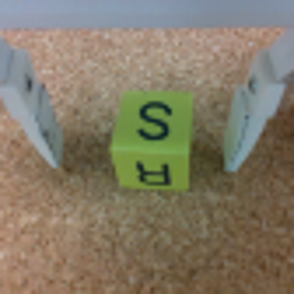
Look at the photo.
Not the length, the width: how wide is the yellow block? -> ~1.3 inches.
